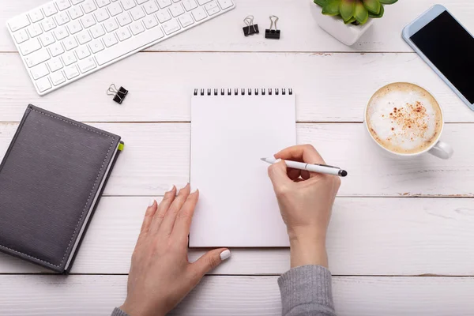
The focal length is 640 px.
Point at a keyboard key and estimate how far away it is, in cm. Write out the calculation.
Pixel: (129, 46)
Endpoints: (95, 59), (162, 31)
Span in the image = √((162 - 95)² + (59 - 31)²) = 73 px
Real span ≈ 9.9 cm
Depth = focal length · real span / span in the image = 640 · 9.9 / 73 = 86.8 cm
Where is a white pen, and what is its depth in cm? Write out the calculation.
Pixel: (310, 167)
Endpoints: (261, 159), (347, 173)
Span in the image = √((347 - 261)² + (173 - 159)²) = 87 px
Real span ≈ 10.5 cm
Depth = focal length · real span / span in the image = 640 · 10.5 / 87 = 77.2 cm
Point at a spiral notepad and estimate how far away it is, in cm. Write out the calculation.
Pixel: (238, 164)
Endpoints: (232, 245), (243, 90)
Span in the image = √((243 - 232)² + (245 - 90)²) = 155 px
Real span ≈ 20.6 cm
Depth = focal length · real span / span in the image = 640 · 20.6 / 155 = 85.1 cm
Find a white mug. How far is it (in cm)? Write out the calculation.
Pixel: (431, 149)
Endpoints: (364, 117), (453, 152)
Span in the image = √((453 - 364)² + (152 - 117)²) = 96 px
Real span ≈ 11.9 cm
Depth = focal length · real span / span in the image = 640 · 11.9 / 96 = 79.3 cm
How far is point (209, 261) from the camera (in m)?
0.819
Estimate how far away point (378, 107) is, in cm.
82.4
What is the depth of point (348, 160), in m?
0.856
